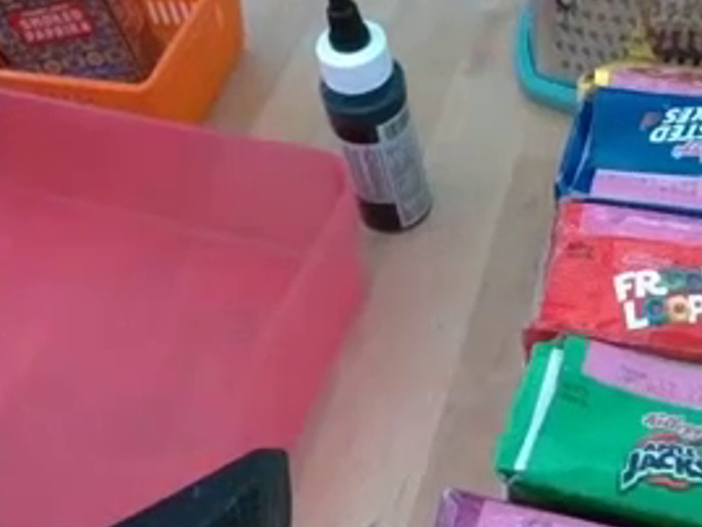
The camera sees point (473, 463) at a depth of 31.6 cm.
The depth of point (301, 87) is 46.2 cm.
Out of point (139, 69) and point (400, 431), the one further from the camera is point (139, 69).
In this image, the depth of point (322, 332) is roughly 33.7 cm.
